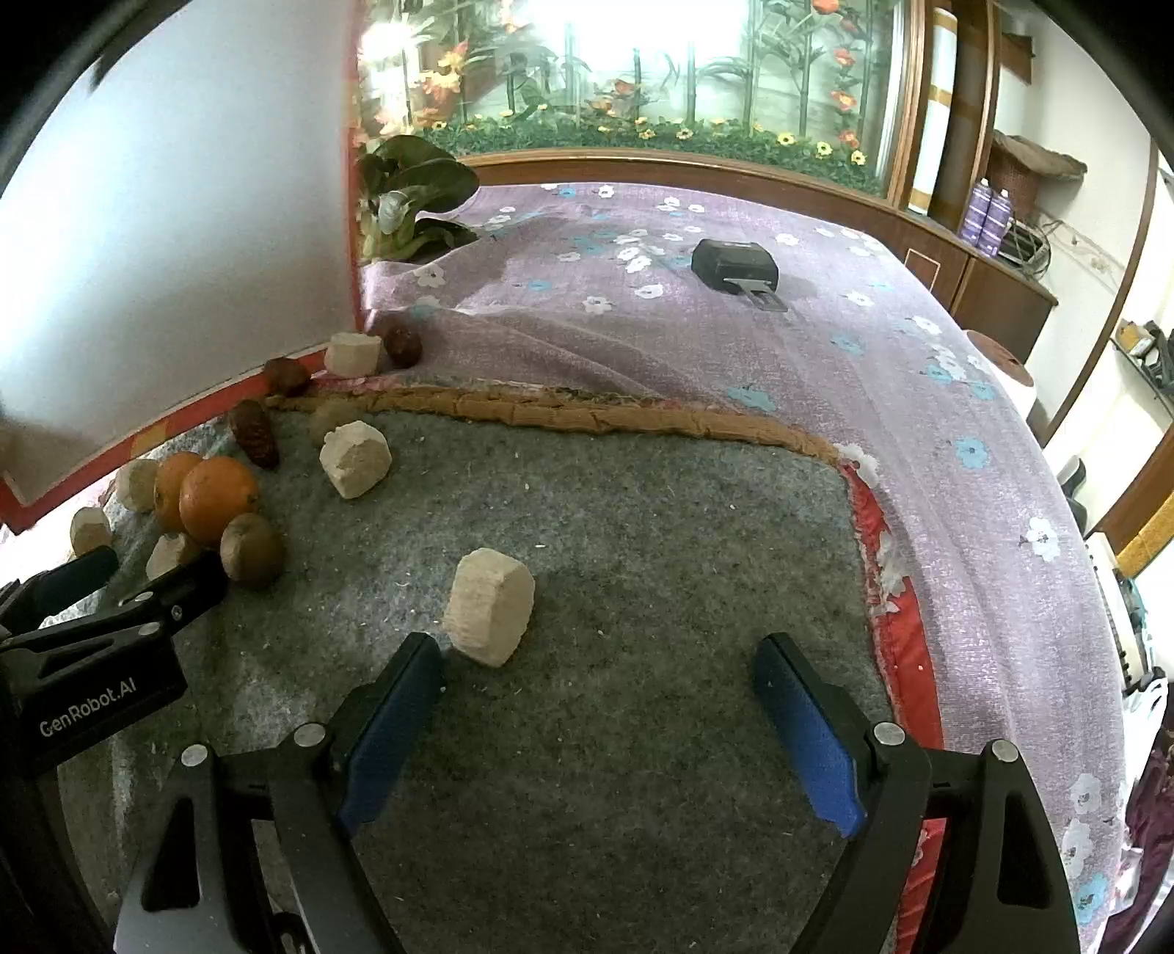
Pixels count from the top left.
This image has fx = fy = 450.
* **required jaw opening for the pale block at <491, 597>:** 2.1 centimeters
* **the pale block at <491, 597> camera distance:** 10.6 centimeters
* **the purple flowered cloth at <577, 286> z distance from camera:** 25.6 centimeters
